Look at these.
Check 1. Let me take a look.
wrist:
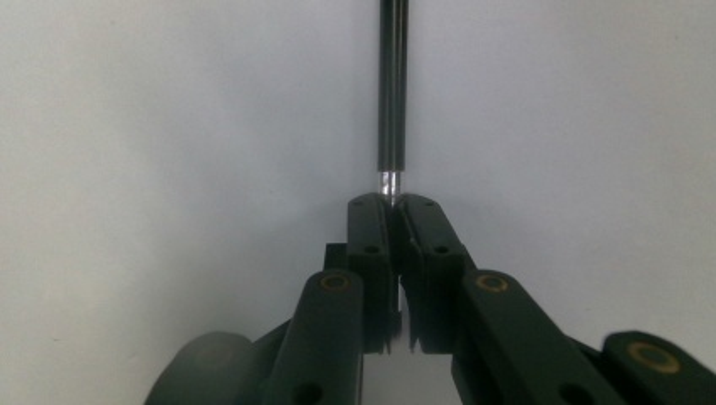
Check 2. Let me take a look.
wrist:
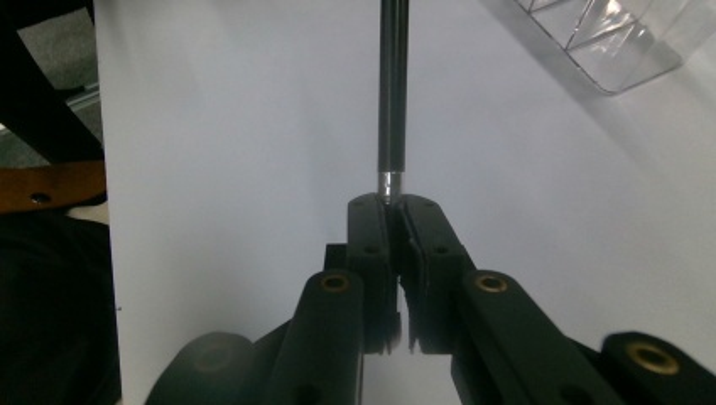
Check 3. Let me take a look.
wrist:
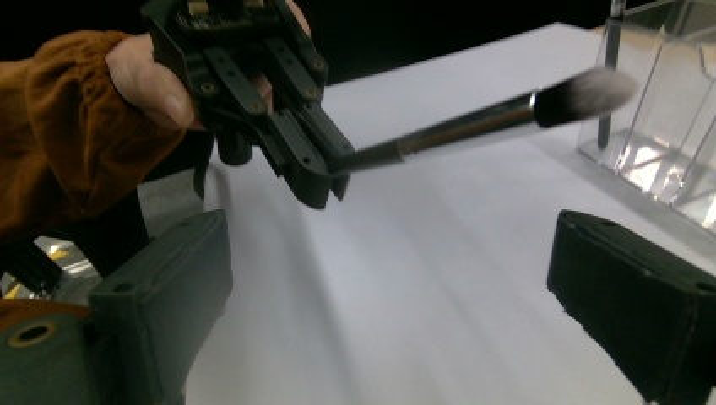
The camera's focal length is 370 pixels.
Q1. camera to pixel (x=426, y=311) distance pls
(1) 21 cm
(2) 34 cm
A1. (1)

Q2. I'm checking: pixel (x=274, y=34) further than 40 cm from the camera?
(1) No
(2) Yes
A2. (1)

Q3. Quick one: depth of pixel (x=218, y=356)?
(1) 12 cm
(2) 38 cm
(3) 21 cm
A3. (3)

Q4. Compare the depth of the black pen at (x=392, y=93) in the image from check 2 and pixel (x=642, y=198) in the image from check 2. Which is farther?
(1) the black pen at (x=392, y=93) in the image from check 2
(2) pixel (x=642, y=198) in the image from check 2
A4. (2)

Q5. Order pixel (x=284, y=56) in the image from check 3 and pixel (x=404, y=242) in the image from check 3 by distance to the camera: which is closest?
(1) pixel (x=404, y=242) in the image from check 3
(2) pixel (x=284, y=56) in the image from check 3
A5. (2)

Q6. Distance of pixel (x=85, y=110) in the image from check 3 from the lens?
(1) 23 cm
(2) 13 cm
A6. (1)

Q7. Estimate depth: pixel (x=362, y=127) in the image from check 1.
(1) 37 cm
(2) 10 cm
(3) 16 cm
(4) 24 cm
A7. (2)

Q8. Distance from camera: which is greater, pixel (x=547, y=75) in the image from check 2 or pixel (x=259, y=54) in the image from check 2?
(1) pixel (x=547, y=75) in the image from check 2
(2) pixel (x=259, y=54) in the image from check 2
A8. (2)

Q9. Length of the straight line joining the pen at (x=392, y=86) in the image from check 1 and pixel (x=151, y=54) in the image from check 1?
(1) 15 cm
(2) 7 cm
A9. (2)

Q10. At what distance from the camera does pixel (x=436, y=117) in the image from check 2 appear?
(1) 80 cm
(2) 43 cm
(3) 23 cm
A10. (3)

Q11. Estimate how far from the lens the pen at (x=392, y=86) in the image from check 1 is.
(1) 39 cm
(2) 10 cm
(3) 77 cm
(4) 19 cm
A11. (2)

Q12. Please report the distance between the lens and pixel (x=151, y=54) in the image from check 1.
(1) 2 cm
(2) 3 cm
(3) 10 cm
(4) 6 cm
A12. (3)

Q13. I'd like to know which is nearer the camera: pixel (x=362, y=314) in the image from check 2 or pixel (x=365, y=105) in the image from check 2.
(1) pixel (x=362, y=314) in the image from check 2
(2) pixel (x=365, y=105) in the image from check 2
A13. (1)

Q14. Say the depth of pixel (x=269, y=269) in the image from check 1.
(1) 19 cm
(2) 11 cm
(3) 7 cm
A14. (2)

